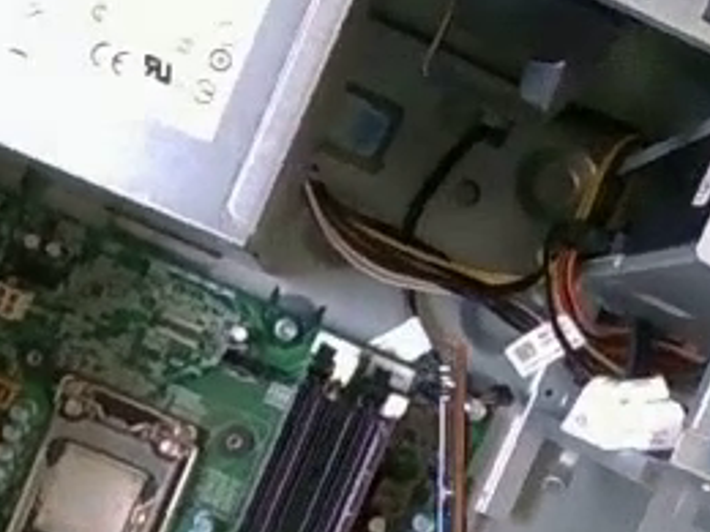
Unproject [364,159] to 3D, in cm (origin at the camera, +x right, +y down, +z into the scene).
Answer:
(0.4, -3.7, 39.2)

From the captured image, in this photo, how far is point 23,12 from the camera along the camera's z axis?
23.8 cm

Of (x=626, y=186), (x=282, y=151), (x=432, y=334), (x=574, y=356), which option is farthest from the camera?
(x=432, y=334)

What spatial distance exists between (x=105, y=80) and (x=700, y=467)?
0.513ft

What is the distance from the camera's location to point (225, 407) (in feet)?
1.24

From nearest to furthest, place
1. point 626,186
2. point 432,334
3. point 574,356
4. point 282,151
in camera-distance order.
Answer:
point 282,151, point 626,186, point 574,356, point 432,334

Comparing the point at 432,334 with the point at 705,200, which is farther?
the point at 432,334

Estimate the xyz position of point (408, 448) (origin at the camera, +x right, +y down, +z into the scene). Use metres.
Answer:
(0.019, 0.065, 0.379)

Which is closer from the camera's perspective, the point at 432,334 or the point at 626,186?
the point at 626,186

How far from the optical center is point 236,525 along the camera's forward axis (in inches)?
14.75

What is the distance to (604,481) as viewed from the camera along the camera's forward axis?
1.308 feet

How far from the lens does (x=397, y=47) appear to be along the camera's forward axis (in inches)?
15.55

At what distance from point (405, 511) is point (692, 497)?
0.319 feet

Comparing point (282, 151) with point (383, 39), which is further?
point (383, 39)

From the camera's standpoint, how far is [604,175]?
1.171ft

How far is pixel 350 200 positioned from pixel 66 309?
107mm

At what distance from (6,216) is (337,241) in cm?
11.5

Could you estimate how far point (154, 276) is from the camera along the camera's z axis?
37.9 centimetres

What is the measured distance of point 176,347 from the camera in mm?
377

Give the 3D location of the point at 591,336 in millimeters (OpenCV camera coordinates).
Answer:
(79, 24, 359)

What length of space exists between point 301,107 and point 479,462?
19.1 cm

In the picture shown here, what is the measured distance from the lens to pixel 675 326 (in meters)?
0.35

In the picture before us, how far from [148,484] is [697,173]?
210 millimetres
